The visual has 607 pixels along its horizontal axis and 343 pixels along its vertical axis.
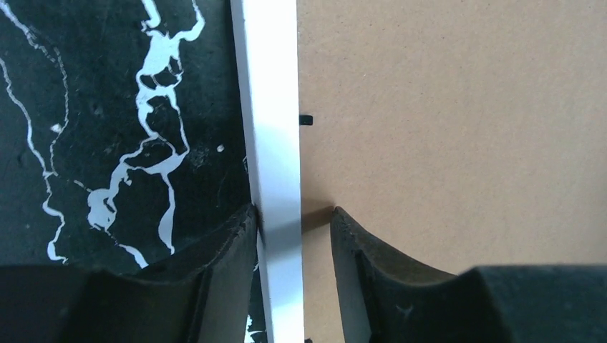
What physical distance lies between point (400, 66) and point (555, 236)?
20.4cm

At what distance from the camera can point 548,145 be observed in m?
0.180

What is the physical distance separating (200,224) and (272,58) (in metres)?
0.090

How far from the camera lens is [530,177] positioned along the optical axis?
0.188 meters

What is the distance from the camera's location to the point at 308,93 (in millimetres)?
120

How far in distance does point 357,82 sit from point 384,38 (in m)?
0.019

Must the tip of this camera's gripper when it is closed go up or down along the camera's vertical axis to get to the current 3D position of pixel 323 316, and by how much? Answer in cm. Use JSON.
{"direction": "down", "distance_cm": 6.7}

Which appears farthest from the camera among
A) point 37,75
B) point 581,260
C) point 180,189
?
point 581,260

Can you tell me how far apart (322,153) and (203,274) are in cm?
7.8

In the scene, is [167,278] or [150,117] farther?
[150,117]

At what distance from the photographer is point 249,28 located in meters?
0.099

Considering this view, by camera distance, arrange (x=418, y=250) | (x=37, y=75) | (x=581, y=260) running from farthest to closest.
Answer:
(x=581, y=260) → (x=418, y=250) → (x=37, y=75)

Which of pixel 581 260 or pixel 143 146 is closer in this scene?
pixel 143 146

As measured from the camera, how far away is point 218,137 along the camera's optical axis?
137mm

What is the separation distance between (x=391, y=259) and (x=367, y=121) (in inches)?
2.66

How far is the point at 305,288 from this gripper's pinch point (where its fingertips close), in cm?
4.8

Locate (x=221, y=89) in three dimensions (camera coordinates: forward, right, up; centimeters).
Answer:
(12.9, -3.2, 3.5)

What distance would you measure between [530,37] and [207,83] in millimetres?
149

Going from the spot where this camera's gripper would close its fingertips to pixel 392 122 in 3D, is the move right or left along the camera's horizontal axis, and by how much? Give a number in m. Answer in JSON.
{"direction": "right", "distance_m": 0.044}

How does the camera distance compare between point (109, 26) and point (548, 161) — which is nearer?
point (109, 26)

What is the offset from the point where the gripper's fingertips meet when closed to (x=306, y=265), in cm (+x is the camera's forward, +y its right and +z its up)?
(1.1, 0.7, -3.0)

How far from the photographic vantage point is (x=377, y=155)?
0.143 m

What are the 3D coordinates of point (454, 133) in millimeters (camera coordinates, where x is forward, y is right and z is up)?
(152, 78, 20)

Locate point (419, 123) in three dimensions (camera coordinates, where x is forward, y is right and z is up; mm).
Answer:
(142, 56, 24)

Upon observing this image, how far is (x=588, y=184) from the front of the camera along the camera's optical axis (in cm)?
21.3

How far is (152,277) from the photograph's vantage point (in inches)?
2.61

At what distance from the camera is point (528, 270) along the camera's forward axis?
1.32 inches
